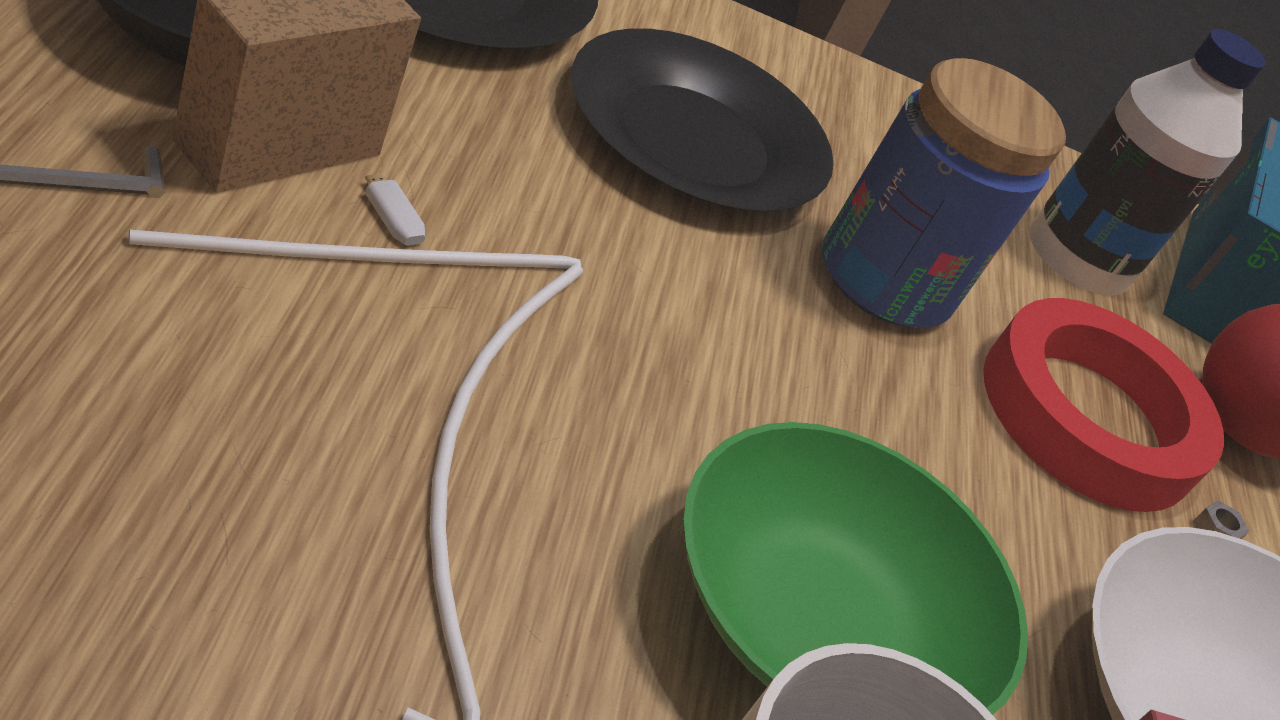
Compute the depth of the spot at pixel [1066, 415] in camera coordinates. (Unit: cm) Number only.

63.3

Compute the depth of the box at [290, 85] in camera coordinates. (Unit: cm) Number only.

55.4

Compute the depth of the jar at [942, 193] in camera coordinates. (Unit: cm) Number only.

61.9

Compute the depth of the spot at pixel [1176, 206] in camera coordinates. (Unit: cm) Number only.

72.1

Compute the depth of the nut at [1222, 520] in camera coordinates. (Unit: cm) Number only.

65.5

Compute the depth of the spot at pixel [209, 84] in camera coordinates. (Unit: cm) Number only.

55.0

